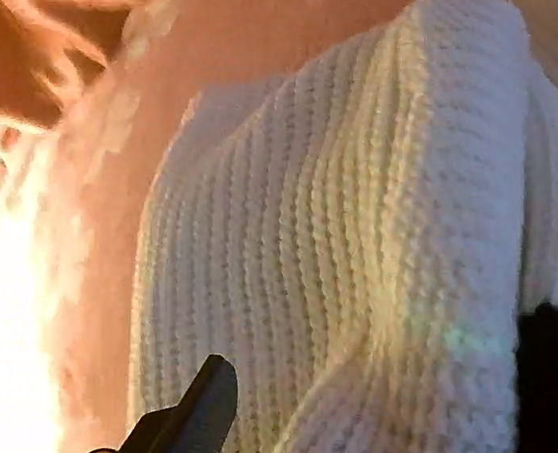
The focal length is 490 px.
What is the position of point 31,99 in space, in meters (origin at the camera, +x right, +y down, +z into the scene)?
(-0.365, -0.179, 0.632)

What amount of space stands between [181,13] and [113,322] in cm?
32.5

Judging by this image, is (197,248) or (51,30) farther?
(51,30)

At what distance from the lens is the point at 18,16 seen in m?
0.53

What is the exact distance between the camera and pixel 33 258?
0.53 m

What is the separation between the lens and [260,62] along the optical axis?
305 mm

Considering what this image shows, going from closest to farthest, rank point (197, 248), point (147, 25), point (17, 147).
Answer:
point (197, 248) < point (147, 25) < point (17, 147)

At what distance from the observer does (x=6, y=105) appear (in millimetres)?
602

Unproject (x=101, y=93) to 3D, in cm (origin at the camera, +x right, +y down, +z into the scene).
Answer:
(-22.7, -16.2, 57.2)

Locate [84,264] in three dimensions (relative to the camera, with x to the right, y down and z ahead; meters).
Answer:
(-0.171, 0.032, 0.405)

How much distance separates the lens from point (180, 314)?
0.16 m

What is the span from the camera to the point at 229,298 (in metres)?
0.15

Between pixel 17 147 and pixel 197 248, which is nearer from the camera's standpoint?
pixel 197 248

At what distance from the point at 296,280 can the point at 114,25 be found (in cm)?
56.3

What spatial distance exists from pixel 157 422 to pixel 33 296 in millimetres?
479

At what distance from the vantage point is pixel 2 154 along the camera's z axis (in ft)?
2.44

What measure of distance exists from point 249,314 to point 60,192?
1.514 ft

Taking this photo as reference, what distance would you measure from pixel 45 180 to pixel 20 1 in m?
0.24

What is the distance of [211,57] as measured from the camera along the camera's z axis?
0.36 m

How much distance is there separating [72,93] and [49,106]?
4.9 cm

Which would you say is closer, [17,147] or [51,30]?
[51,30]

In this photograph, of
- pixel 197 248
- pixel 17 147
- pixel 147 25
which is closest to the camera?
pixel 197 248

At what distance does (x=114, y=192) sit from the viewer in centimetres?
40.2
